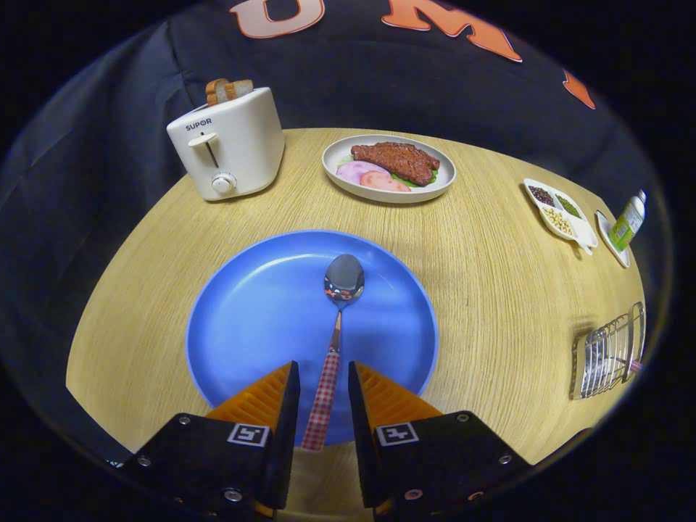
Input: From where the camera sits, does the surface at x=485, y=336 lie nearer than the surface at x=247, y=425?
Output: nope
Input: Which is the far one, the surface at x=439, y=365 or the surface at x=389, y=175?
Output: surface at x=389, y=175
Input: Out of the surface at x=225, y=276 and the surface at x=454, y=366, which is closer in?
Output: surface at x=454, y=366
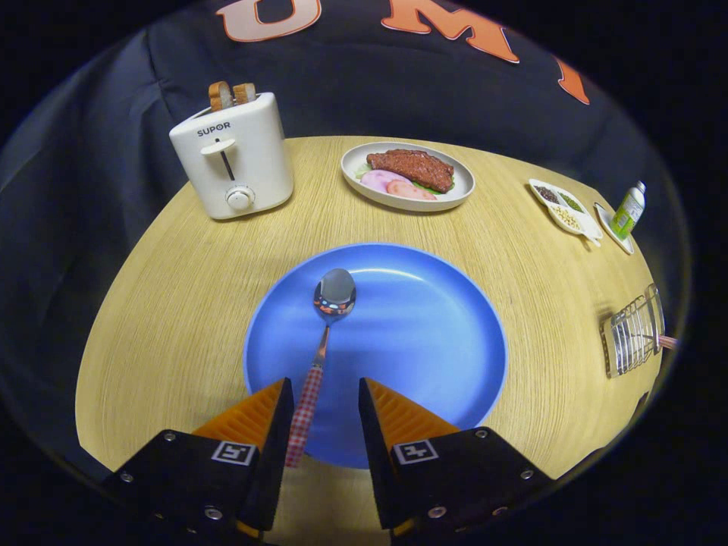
Input: From where the camera sits, does the surface at x=238, y=213 lie nearer than the surface at x=371, y=418?
Output: nope
Input: Which is the far one, the surface at x=415, y=180 or the surface at x=202, y=260?
Output: surface at x=415, y=180
Input: Out of the surface at x=503, y=240 and the surface at x=475, y=281, which is closer in?
Output: surface at x=475, y=281
